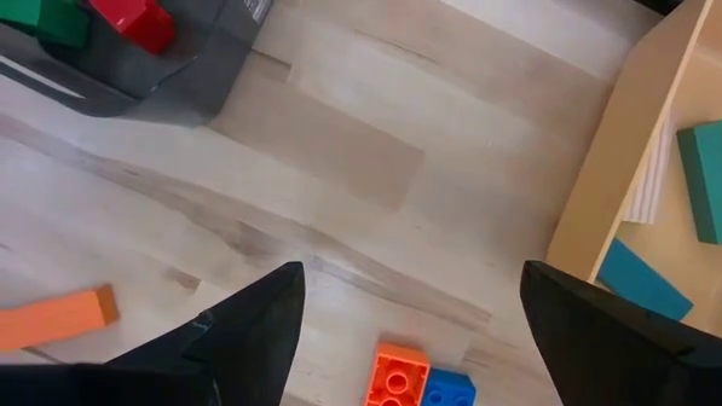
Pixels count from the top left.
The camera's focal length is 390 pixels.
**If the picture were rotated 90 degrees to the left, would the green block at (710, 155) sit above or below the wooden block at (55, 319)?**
above

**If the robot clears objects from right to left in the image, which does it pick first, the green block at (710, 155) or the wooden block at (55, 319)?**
the green block

